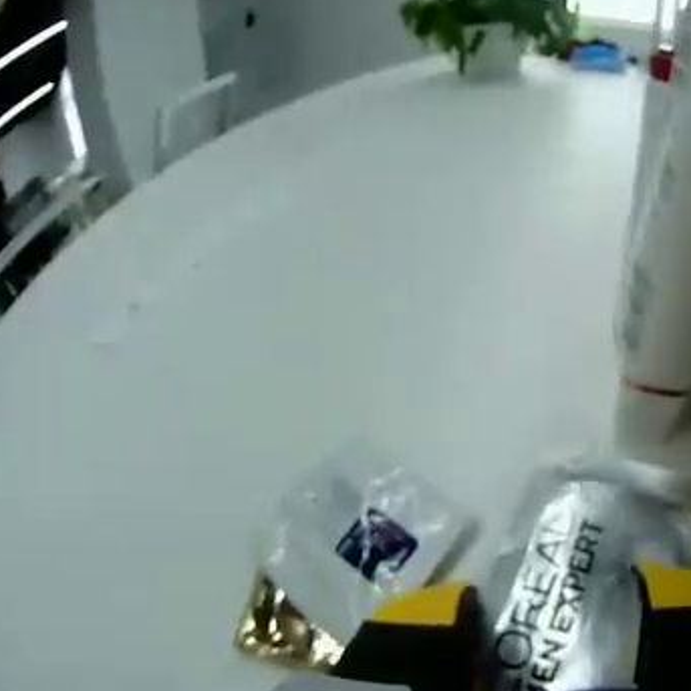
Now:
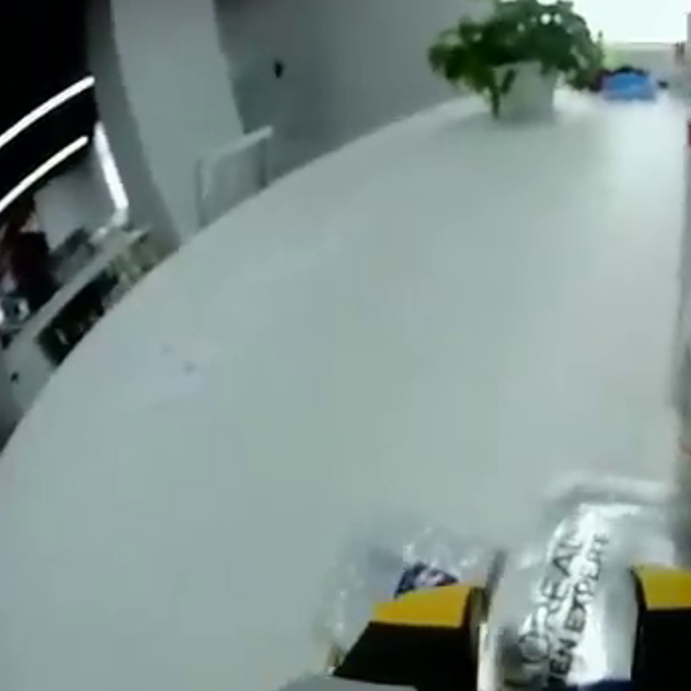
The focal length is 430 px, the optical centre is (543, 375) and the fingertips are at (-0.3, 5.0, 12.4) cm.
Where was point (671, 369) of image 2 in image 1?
[620, 305]
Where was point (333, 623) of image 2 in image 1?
[272, 552]
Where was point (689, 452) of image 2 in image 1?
[633, 385]
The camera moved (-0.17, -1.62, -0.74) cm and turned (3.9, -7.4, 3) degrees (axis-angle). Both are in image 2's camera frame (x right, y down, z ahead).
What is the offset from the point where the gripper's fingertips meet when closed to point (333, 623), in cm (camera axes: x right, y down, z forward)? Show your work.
Same point in image 1: (272, 552)
Lens distortion: too large to triangulate
Depth ≈ 13.6 cm
Right of the camera ≈ -8.4 cm
Down from the camera ≈ 10.0 cm
From the fingertips = (right, down, depth) − fingertips = (-8.4, 10.0, 13.6) − (-0.3, 5.0, 12.4) = (-8.1, 5.0, 1.2) cm
Between the fingers? no
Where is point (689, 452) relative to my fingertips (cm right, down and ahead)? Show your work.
Same point in image 1: (633, 385)
Lens distortion: too large to triangulate
Depth ≈ 14.3 cm
Right of the camera ≈ 5.1 cm
Down from the camera ≈ 2.7 cm
From the fingertips = (right, down, depth) − fingertips = (5.1, 2.7, 14.3) − (-0.3, 5.0, 12.4) = (5.4, -2.3, 1.9) cm
Between the fingers? no
